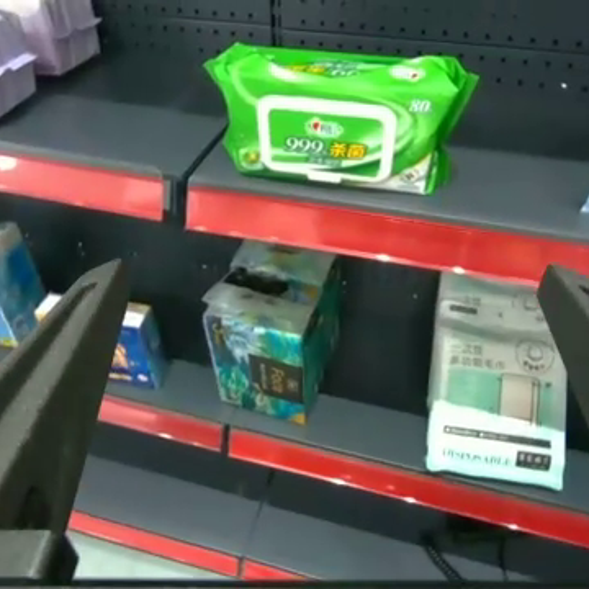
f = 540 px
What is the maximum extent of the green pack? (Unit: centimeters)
Approx. 18.9 cm

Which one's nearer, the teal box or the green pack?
The green pack

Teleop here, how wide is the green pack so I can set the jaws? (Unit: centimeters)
Approx. 10.8 cm

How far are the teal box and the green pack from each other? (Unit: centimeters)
Approx. 29.4 cm

